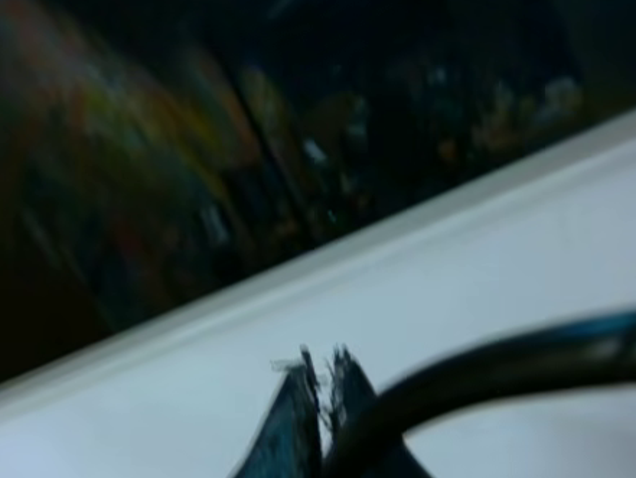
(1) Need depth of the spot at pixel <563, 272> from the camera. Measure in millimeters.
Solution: ~431 mm
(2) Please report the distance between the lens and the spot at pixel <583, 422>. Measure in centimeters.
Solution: ~47 cm
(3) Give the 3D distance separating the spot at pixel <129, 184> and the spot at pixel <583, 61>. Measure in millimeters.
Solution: ~620 mm
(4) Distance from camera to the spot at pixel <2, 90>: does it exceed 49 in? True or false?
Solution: False
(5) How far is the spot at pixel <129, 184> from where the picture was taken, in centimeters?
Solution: ~68 cm
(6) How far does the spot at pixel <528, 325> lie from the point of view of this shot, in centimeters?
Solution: ~45 cm
